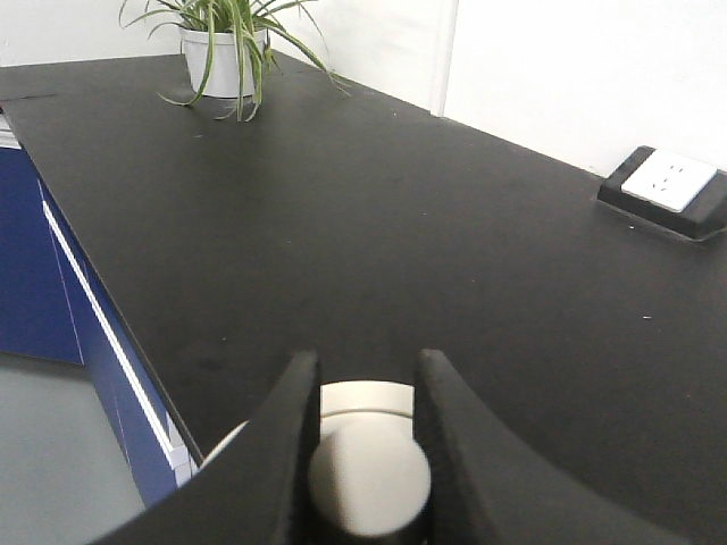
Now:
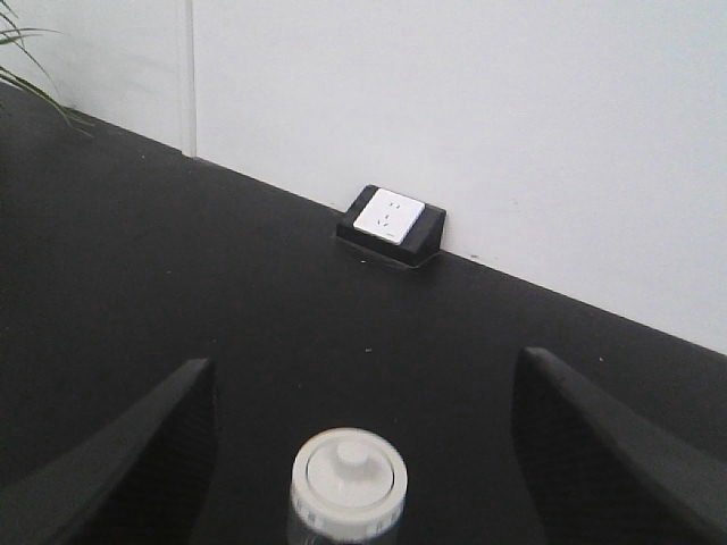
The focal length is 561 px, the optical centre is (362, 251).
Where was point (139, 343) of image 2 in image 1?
[400, 272]
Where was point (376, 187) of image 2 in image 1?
[652, 149]
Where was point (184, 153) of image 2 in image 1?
[432, 113]
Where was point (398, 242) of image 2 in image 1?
[678, 209]
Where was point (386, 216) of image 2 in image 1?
[665, 180]
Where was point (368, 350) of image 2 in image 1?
[646, 317]
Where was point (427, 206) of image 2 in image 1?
[720, 171]
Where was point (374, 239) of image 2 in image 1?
[647, 204]
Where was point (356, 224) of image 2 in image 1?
[624, 186]
